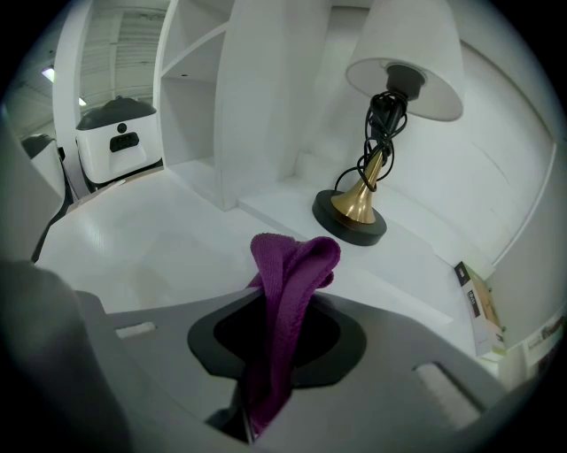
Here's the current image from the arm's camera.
The cloth at (x=287, y=273) has a depth from the camera of 94 millimeters.
In the depth comparison of the spot at pixel (x=195, y=168) and the spot at pixel (x=270, y=127), the closer one is the spot at pixel (x=270, y=127).
In this photo, of the spot at pixel (x=374, y=271) and the spot at pixel (x=253, y=195), the one closer to the camera is the spot at pixel (x=374, y=271).
